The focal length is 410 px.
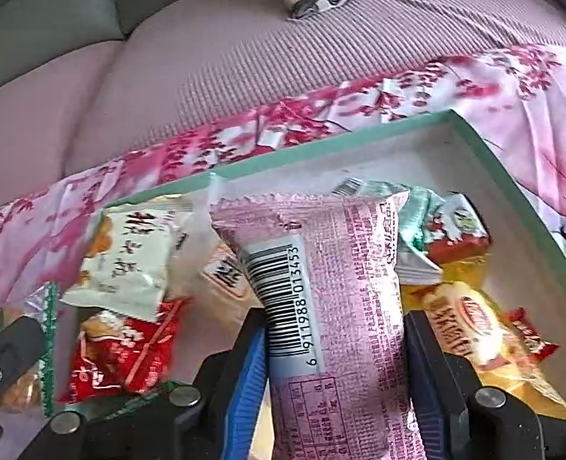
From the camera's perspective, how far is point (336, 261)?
114 millimetres

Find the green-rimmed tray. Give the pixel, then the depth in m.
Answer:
(514, 247), 0.219 m

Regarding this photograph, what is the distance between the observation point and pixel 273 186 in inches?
12.04

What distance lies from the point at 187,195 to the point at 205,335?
12.3 cm

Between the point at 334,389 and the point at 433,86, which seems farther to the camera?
the point at 433,86

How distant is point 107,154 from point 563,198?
0.455 metres

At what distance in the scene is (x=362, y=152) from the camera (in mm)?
300

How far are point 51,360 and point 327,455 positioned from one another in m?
0.123

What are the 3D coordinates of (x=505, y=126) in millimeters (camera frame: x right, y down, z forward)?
(182, -85, 295)

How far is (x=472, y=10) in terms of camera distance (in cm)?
42.9

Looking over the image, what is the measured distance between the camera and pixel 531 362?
14.6cm

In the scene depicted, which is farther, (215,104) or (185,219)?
(215,104)

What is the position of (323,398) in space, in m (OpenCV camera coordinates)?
(0.010, 0.045, 0.102)

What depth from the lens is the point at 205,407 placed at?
0.257ft

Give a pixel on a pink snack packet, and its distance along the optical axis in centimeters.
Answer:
(339,321), 10.7 centimeters

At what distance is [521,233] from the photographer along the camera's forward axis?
21.8cm

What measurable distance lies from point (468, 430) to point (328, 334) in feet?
0.157

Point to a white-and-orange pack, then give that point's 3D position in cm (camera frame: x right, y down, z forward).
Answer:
[126, 254], at (-9.5, 1.5, 23.5)

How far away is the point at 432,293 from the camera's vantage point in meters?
0.170

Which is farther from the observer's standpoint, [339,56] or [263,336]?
[339,56]
